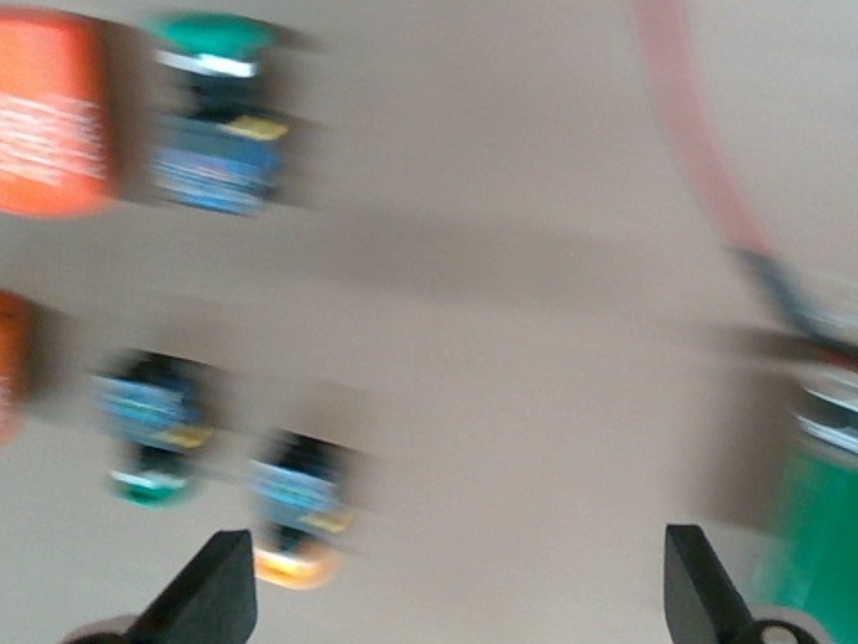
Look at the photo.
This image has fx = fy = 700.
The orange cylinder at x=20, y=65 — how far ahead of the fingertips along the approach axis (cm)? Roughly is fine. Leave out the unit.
13
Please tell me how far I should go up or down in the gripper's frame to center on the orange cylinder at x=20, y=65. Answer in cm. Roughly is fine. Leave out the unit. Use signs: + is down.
-14
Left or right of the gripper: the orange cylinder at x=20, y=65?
left
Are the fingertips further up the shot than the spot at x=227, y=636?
yes
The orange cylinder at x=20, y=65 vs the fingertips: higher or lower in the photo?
higher
